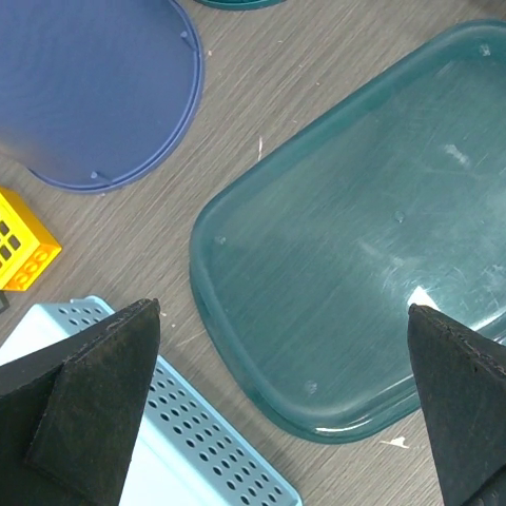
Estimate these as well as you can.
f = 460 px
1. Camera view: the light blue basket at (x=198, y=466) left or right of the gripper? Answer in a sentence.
Relative to the end effector, the light blue basket at (x=198, y=466) falls on the left.
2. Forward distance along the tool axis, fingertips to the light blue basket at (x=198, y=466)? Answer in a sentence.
Only counting the approach direction, the light blue basket at (x=198, y=466) is forward of the fingertip plane by 0.014 m.
